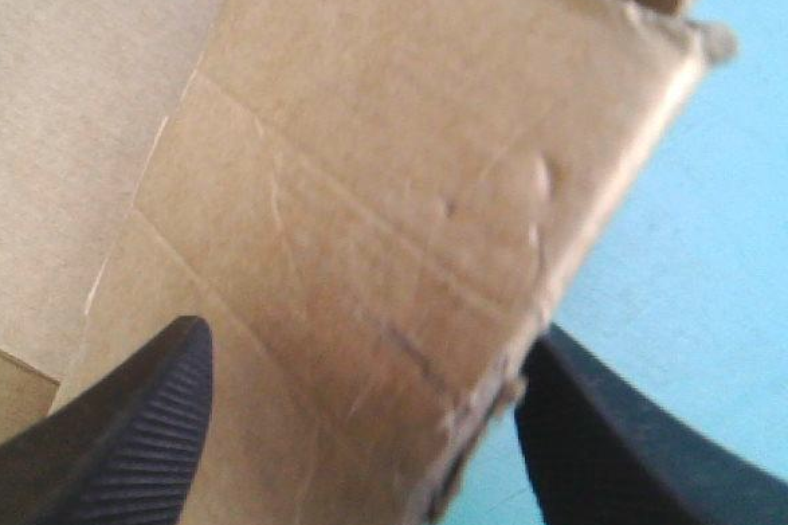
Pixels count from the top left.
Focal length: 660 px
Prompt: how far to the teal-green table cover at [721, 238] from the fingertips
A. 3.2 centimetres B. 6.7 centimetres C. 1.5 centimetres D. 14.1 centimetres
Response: D

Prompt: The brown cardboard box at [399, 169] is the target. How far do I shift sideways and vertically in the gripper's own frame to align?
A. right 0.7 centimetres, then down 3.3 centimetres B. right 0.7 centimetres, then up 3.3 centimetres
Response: B

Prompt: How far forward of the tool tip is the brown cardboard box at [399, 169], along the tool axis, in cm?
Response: 1.6 centimetres

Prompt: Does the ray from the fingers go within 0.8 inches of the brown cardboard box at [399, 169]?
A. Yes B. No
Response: B

